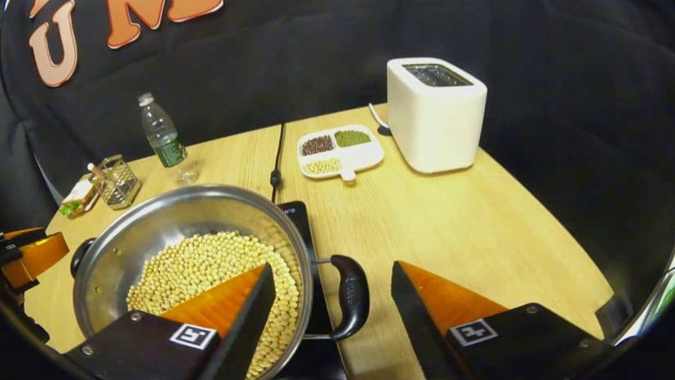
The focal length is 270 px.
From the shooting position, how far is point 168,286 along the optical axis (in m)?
0.247

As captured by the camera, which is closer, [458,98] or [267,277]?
[267,277]

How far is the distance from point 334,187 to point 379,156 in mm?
103

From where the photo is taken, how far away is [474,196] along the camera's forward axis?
362 mm

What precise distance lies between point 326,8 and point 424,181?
49.6 cm

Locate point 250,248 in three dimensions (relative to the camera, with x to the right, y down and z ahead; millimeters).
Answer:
(-99, 78, 285)

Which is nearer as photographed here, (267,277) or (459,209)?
(267,277)

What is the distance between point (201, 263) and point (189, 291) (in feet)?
0.145

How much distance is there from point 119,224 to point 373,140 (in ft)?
1.521

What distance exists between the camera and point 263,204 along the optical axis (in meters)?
0.262

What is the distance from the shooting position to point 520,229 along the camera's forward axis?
0.299 m

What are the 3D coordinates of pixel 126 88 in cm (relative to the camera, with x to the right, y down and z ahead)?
(-57.2, -28.5, 48.2)

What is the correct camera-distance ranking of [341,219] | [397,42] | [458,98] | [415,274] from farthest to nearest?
[397,42], [341,219], [458,98], [415,274]

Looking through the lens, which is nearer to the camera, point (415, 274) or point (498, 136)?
point (415, 274)

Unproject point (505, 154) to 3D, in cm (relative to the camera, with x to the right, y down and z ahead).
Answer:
(56.1, -11.4, 73.4)

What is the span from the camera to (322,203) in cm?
40.8

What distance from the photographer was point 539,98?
527 mm

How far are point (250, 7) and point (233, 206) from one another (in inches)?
20.28

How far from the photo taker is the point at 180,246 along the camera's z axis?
297mm

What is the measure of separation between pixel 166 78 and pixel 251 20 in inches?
10.80

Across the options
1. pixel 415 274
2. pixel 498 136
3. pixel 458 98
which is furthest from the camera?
pixel 498 136

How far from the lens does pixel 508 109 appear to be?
0.650 metres

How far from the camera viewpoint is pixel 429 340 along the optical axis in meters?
0.088
